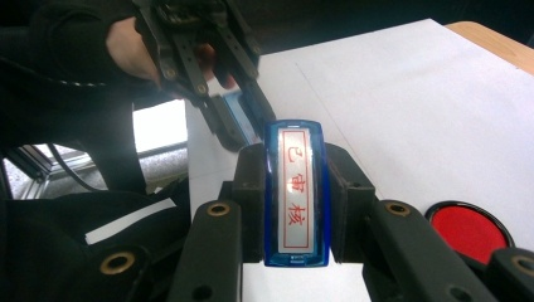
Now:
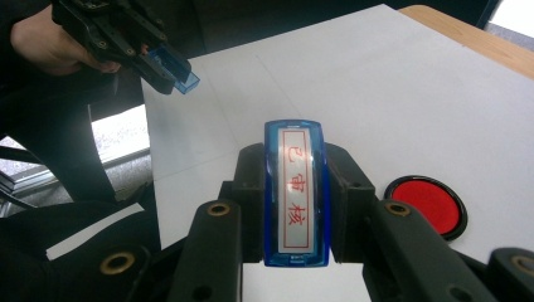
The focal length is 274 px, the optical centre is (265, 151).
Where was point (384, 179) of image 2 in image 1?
[424, 201]
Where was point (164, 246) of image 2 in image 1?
hidden
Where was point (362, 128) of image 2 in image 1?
[401, 146]
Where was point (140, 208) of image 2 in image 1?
[172, 203]
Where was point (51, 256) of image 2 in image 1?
[89, 240]
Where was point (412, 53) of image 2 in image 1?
[459, 72]
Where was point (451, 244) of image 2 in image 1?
hidden
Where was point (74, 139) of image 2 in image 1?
[117, 130]
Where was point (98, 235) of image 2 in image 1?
[133, 226]
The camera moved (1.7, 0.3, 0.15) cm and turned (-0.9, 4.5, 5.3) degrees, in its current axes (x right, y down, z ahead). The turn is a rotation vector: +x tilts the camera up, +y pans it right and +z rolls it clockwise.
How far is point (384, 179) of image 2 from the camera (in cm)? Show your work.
Match in image 1: (424, 201)
Lens distortion: small
With the camera's turn undone = (424, 201) rotated by (0.9, -4.5, -5.3) degrees = (400, 181)
Disparity in x = 400 − 384 = 16 px
Pixels from centre = 400 − 265 = 135 px
Depth = (focal length × move right − pixels from centre × move ahead) ÷ disparity = (274 × 1.7 − 135 × 0.15) ÷ 16 = (465.8 − 20.25) ÷ 16 = 445.55 ÷ 16 = 27.8 cm
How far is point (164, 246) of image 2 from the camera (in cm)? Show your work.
Match in image 1: hidden, so can't triangulate
Estimated depth ≈ 26.5 cm
